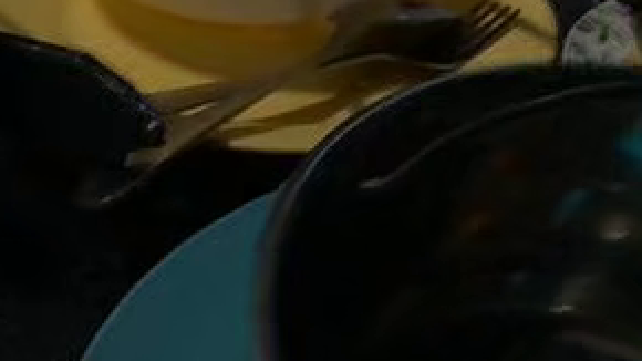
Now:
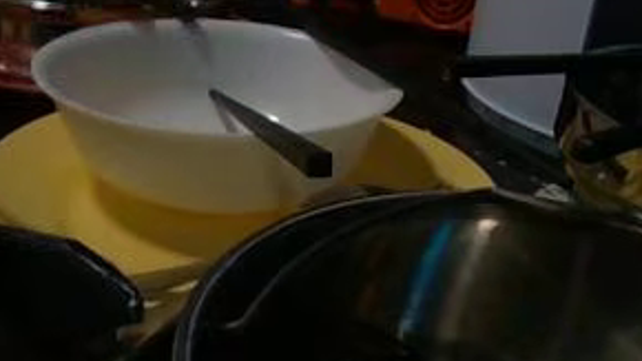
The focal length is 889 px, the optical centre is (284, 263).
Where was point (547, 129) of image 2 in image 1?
out of view
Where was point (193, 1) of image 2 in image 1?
out of view
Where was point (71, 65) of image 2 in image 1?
out of view
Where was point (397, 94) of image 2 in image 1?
out of view
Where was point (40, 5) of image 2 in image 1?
out of view
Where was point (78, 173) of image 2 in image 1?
out of view
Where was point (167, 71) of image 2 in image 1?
out of view
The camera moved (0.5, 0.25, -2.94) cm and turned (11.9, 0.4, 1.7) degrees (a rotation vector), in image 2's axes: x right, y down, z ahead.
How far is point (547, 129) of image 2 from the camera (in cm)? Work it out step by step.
Same point in image 1: out of view, so can't triangulate
Depth ≈ 46.8 cm
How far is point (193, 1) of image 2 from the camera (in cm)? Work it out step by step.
Same point in image 1: out of view, so can't triangulate
Depth ≈ 55.5 cm
